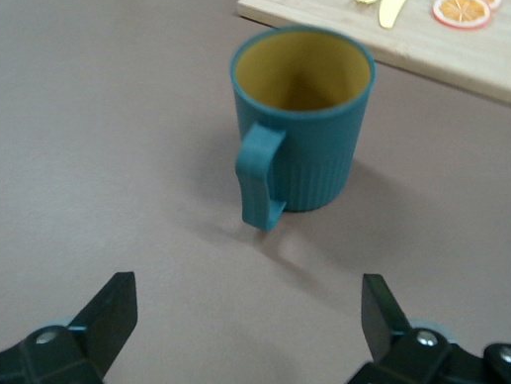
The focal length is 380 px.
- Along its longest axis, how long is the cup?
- 12.2 cm
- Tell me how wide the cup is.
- 7.1 cm
